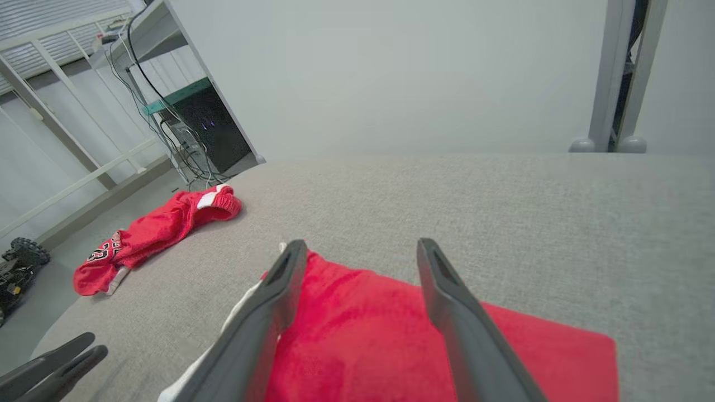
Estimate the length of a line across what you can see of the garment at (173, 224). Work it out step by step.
Real size ≈ 23.4 cm
Edge pixels: (74, 287), (232, 188)
Size in the image = √((232 - 74)² + (287 - 188)²) = 186 px
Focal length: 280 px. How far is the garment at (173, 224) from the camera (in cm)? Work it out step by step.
Depth = focal length × real size / size in the image = 280 × 23.4 / 186 = 35.2 cm
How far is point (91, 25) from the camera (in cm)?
192.7
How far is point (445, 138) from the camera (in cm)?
61.5
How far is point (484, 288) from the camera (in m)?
0.18
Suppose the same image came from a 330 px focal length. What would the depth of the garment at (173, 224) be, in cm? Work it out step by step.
Depth = focal length × real size / size in the image = 330 × 23.4 / 186 = 41.5 cm
